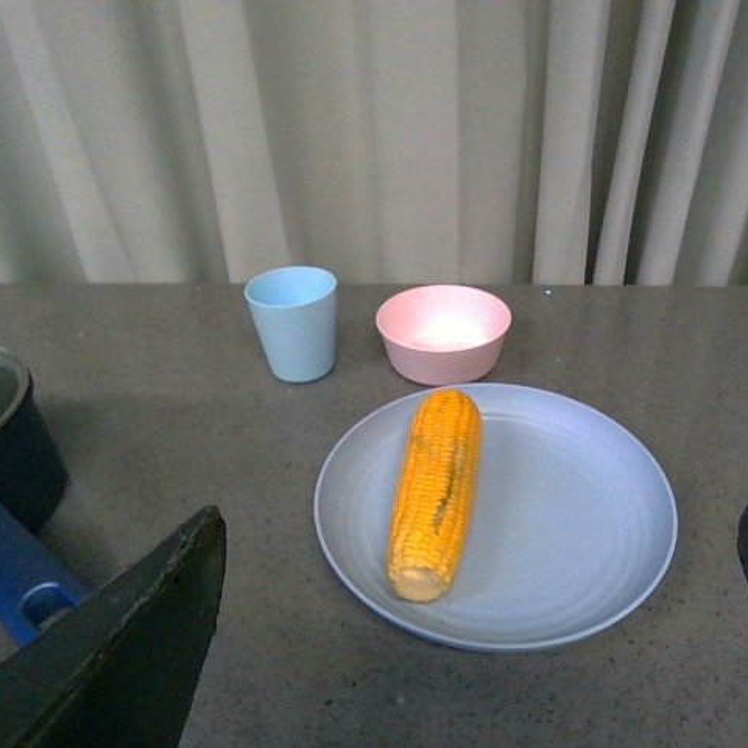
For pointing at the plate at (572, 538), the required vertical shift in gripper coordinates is down.
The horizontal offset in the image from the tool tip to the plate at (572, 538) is 8.2 cm right.
